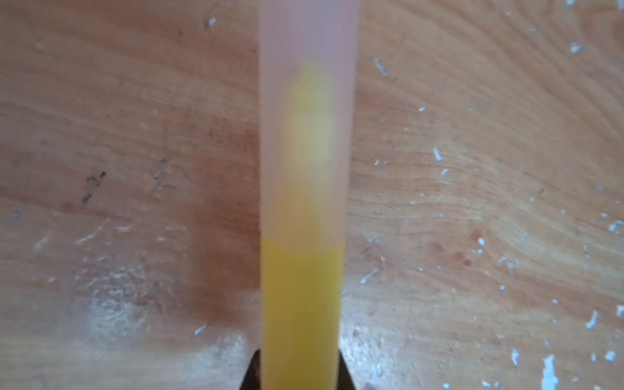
What's the depth of point 616,201 in this frame? A rough figure will do. Use a full sentence.
Looking through the camera, point 616,201 is about 16 centimeters away.

Compare point 464,296 with point 120,38: which one is closer to the camera? Use a full sentence.
Between point 464,296 and point 120,38, the one closer to the camera is point 120,38.

Looking at this photo, what's the depth of point 234,252? A rough figure will do. Use a full sentence.
From the viewpoint of this photo, point 234,252 is 11 centimeters away.

I want to know how far point 598,298 is from the camera. A rough figure will do. Use a full sentence.
The z-distance from the camera to point 598,298 is 16 centimeters.

